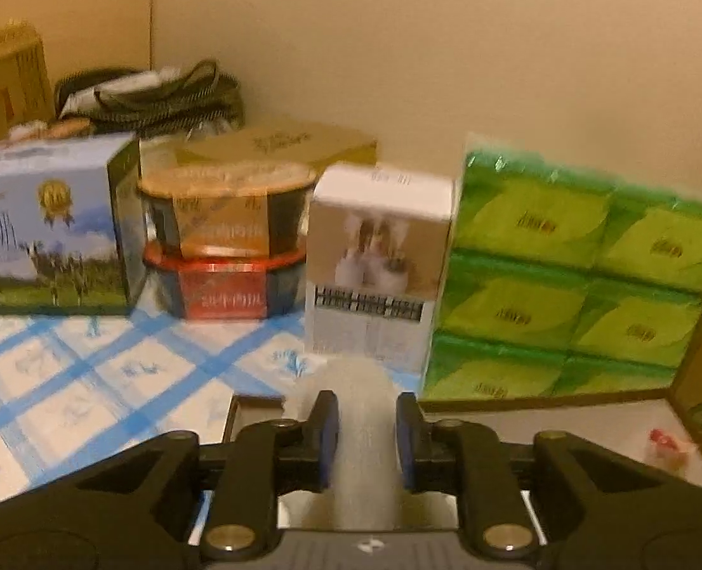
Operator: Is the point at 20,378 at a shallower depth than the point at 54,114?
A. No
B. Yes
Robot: B.
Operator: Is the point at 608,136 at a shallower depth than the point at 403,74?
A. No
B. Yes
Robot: B.
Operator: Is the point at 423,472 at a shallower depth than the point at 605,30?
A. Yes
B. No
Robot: A.
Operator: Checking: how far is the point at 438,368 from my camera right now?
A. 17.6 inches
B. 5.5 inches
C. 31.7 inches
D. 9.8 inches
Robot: A.
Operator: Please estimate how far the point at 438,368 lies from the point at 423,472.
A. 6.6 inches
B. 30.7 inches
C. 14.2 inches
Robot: C.
